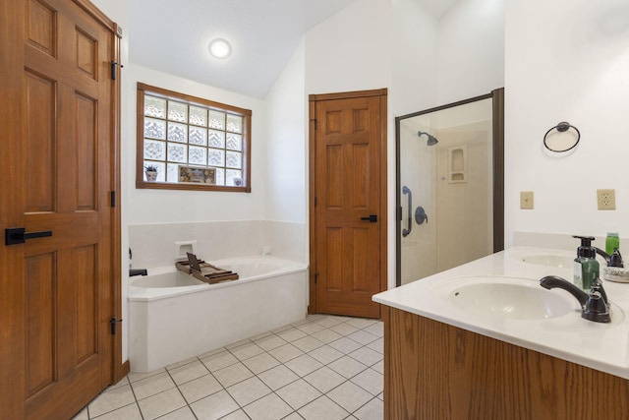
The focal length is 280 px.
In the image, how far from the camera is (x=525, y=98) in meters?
1.77

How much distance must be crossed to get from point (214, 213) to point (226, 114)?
1185mm

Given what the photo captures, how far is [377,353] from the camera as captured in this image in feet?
6.79

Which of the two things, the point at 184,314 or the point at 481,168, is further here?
the point at 481,168

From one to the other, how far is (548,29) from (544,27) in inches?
1.1

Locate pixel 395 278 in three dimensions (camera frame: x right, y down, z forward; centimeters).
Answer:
(76, 65, 264)

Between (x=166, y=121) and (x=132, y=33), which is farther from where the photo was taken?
(x=166, y=121)

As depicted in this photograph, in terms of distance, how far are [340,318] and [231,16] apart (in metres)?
3.01

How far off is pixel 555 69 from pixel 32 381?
3.12 m

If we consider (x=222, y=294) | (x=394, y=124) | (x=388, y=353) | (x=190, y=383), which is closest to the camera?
(x=388, y=353)

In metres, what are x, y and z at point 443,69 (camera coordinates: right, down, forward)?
(1.43, -1.56, 3.12)

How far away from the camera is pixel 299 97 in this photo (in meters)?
2.93

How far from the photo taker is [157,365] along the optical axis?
1.87 metres

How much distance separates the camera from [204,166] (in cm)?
315

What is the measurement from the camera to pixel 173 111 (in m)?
2.94

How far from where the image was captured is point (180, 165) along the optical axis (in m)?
2.98

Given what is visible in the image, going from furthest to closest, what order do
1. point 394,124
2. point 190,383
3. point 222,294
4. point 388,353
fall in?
point 394,124
point 222,294
point 190,383
point 388,353

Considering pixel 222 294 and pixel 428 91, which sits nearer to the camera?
pixel 222 294

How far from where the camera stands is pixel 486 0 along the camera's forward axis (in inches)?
110

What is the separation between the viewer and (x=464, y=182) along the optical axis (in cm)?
267

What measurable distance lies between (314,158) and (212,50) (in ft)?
4.87

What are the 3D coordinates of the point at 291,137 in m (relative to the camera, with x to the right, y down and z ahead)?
(-0.25, -0.79, 3.06)

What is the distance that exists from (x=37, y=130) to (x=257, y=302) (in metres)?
1.79
